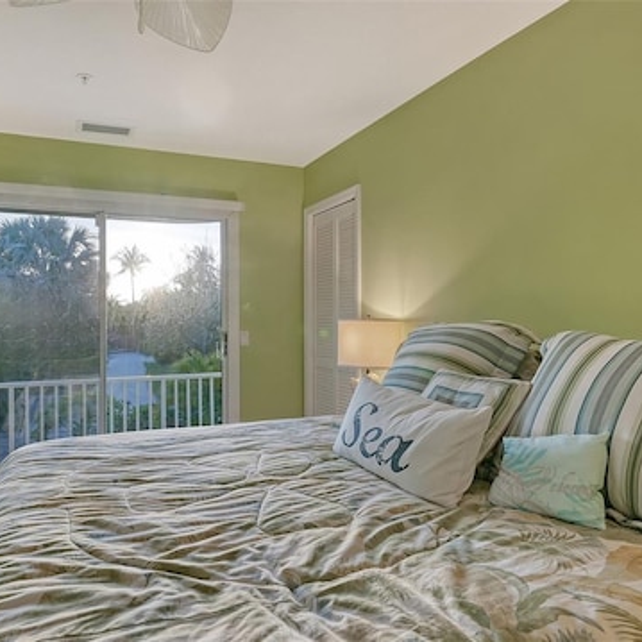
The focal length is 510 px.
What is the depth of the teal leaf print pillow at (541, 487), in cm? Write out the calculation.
Edge pixels: (491, 483), (605, 483)
True size ≈ 27.2 cm
Size in the image = 605 − 491 = 114 px
Depth = focal length × true size ÷ size in the image = 510 × 27.2 ÷ 114 = 121.7 cm
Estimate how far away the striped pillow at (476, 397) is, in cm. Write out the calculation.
Edge pixels: (530, 382), (478, 462)
True size ≈ 28.8 cm
Size in the image = √((530 − 478)² + (462 − 382)²) = 95 px
Depth = focal length × true size ÷ size in the image = 510 × 28.8 ÷ 95 = 154.6 cm
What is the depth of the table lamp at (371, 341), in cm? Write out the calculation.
Edge pixels: (336, 335), (407, 335)
True size ≈ 38.2 cm
Size in the image = 407 − 336 = 71 px
Depth = focal length × true size ÷ size in the image = 510 × 38.2 ÷ 71 = 274.4 cm
